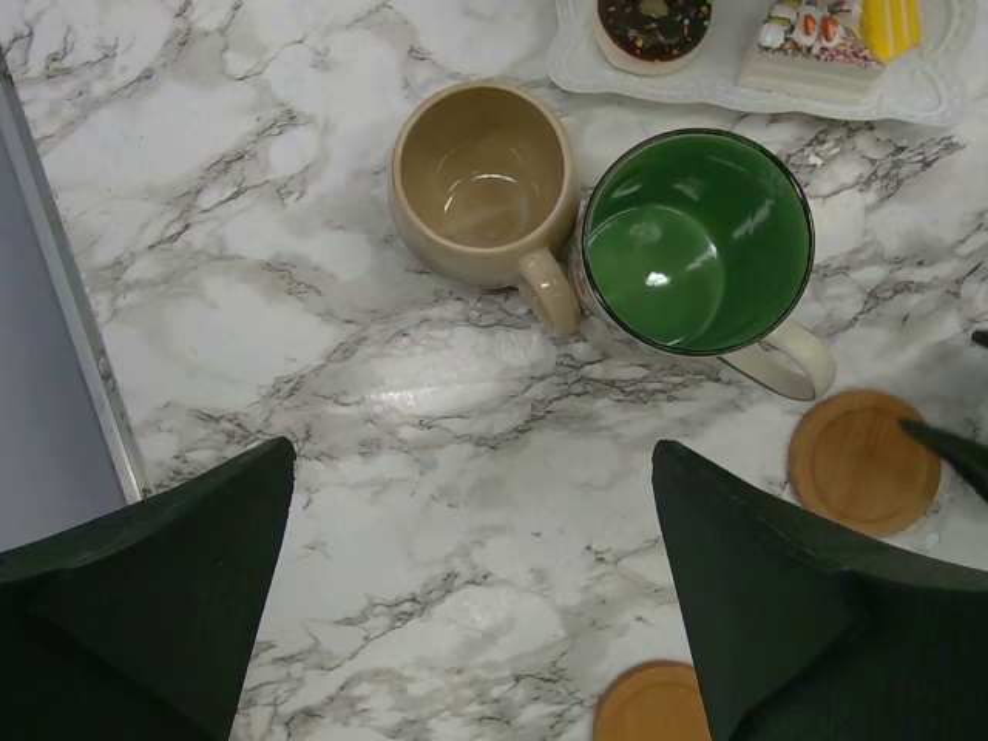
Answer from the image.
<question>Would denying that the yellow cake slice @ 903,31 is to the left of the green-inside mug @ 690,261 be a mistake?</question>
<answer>no</answer>
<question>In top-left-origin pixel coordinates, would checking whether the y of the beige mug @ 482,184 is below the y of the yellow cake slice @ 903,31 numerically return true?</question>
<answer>no</answer>
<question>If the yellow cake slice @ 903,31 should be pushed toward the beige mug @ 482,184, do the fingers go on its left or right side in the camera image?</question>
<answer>right</answer>
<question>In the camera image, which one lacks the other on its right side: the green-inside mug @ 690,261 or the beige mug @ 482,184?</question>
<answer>the green-inside mug</answer>
